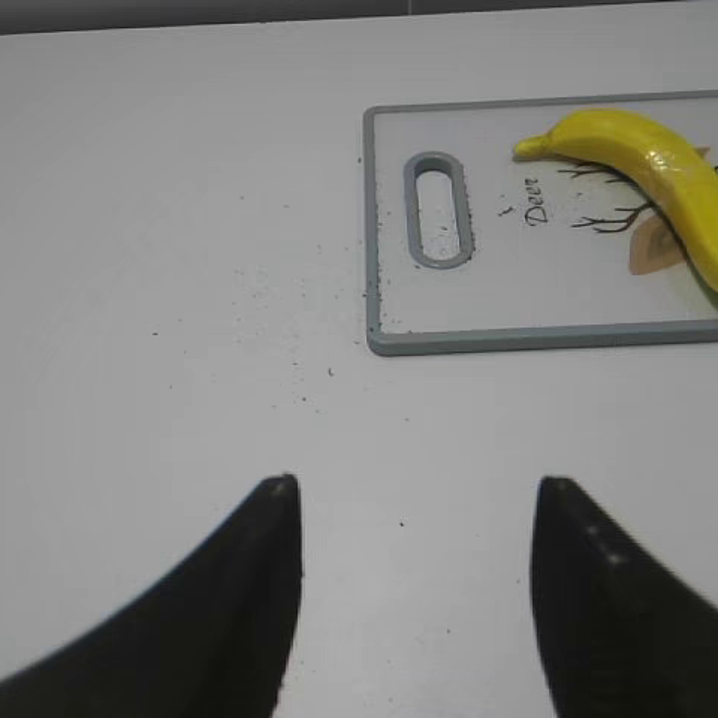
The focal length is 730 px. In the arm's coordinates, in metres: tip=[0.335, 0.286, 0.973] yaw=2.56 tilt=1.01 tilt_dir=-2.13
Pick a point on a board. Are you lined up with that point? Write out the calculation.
Board: at (400, 320)
Where the gripper would land if lowered vertically: below the image
Error right in the image: about -0.013 m
Error up in the image: about 0.216 m
Image right, in the arm's axes = (cos(yaw), sin(yaw)) = (cos(2.56), sin(2.56)) = (-0.836, 0.549)
Image up, in the arm's axes = (-sin(yaw), cos(yaw)) = (-0.549, -0.836)
Move = error right * image right + error up * image up = -0.013 * (-0.836, 0.549) + 0.216 * (-0.549, -0.836) = (-0.108, -0.188) m
Goal = tip + move = (0.335, 0.286) + (-0.108, -0.188) = (0.227, 0.098) m
Distance to move = sqrt((-0.108)^2 + (-0.188)^2) = 0.217 m
Lined up (within 0.02 m)? 0.217 >= 0.02, so no
